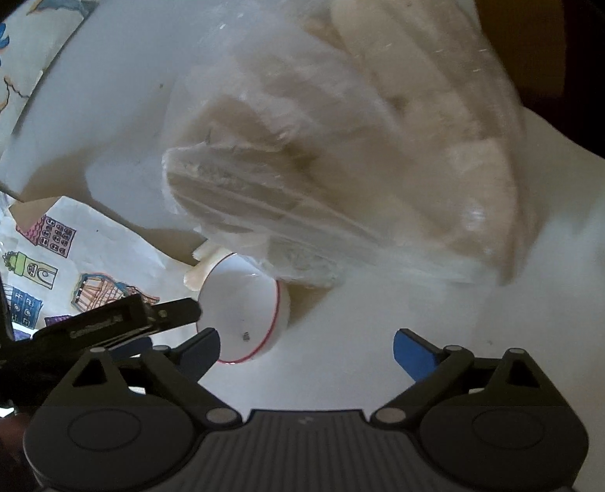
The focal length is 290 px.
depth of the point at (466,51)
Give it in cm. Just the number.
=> 8.4
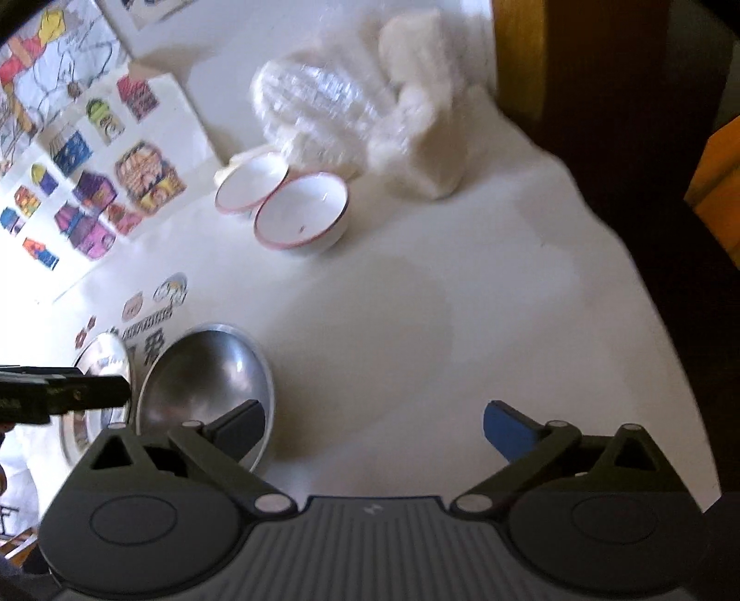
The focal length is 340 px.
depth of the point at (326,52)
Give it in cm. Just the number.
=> 21.7
